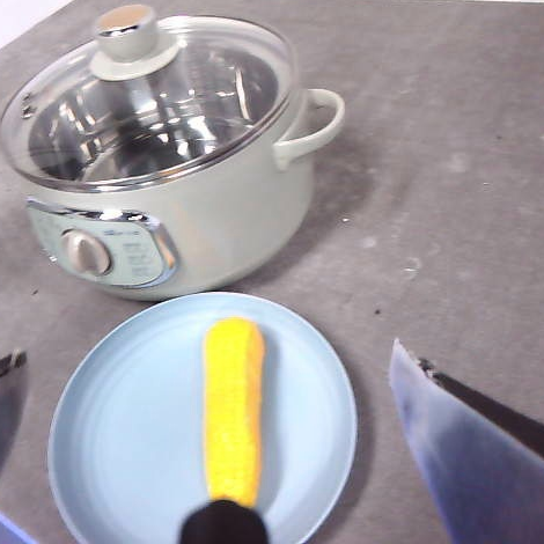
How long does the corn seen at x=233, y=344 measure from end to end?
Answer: 11.9 centimeters
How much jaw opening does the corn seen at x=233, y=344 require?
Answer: 3.5 centimeters
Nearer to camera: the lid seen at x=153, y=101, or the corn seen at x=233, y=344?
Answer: the corn
